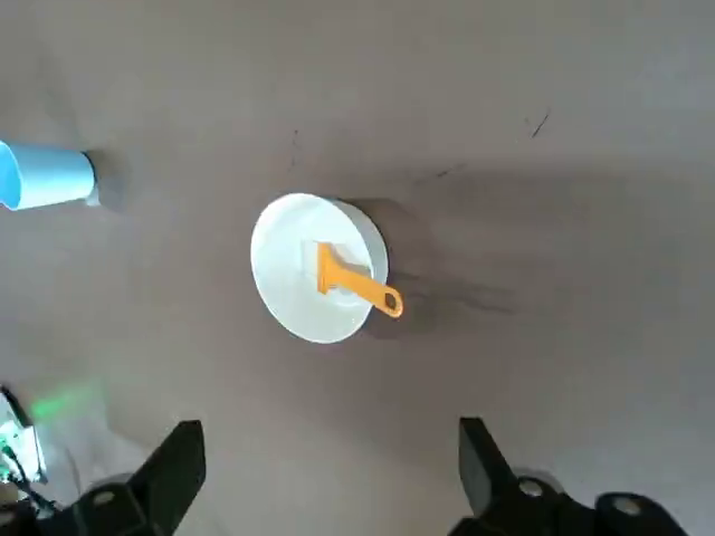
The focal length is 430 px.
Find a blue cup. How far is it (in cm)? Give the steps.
Position in the image: (40, 175)
Edge pixels: (47, 147), (47, 204)
Apparent size = 204 - 147 = 57 px
Physical size ≈ 6.5 cm
Depth = focal length × physical size / apparent size = 430 × 6.5 / 57 = 49.0 cm
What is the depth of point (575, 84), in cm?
25.3
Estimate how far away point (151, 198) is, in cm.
49.2
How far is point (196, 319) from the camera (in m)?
0.506
